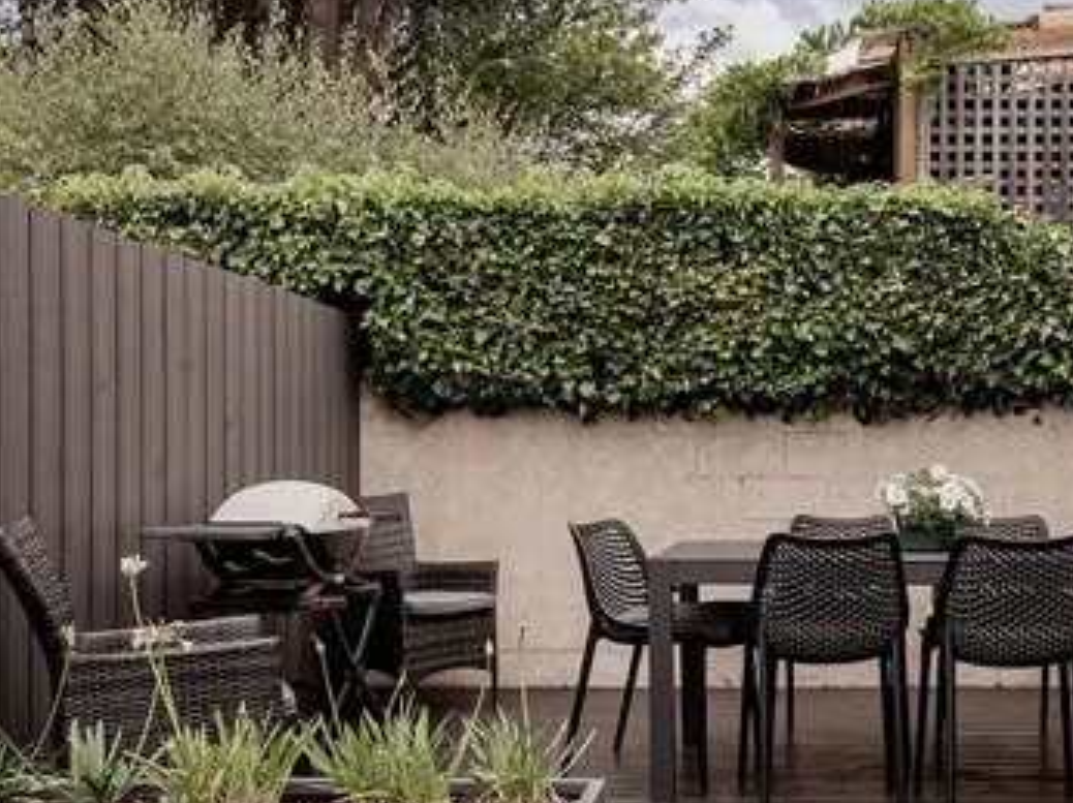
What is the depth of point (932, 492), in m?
5.133
